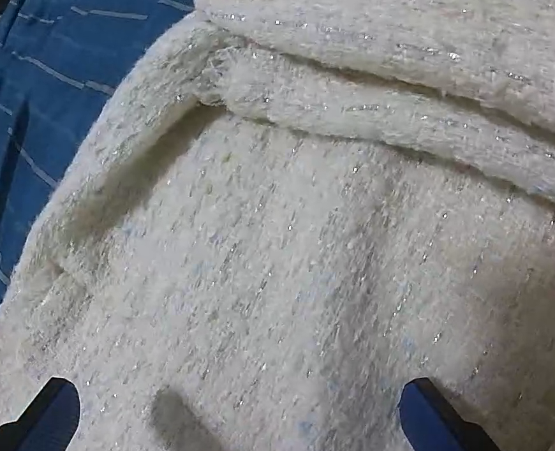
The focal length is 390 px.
What's the 3D distance the cream fuzzy knit garment at (362,216) to the blue striped bedspread at (56,43)?
1. 104 mm
2. 58 mm
3. 336 mm
4. 187 mm
3
Can you tell how far the cream fuzzy knit garment at (362,216) is from the camera?
1. 111 mm
2. 179 mm
1
What's the straight distance from the surface at (189,335) over to the surface at (252,390)?
1. 62 mm
2. 28 mm
2
Would you say the blue striped bedspread at (56,43) or the surface at (97,328) is farther from the camera?
1. the surface at (97,328)
2. the blue striped bedspread at (56,43)
2
closest to cam between the surface at (305,125) and the surface at (252,390)?
1. the surface at (305,125)
2. the surface at (252,390)
2
How far away from the viewer does the surface at (189,335) sit?
1. 79 mm
2. 119 mm
3. 53 mm
2
Give me the range from the camera to the surface at (233,274).
1. 63 mm
2. 230 mm
3. 440 mm
4. 121 mm
4
Judging from the image, how far is the surface at (305,125) from the surface at (233,274)?
1. 119 mm
2. 55 mm
2
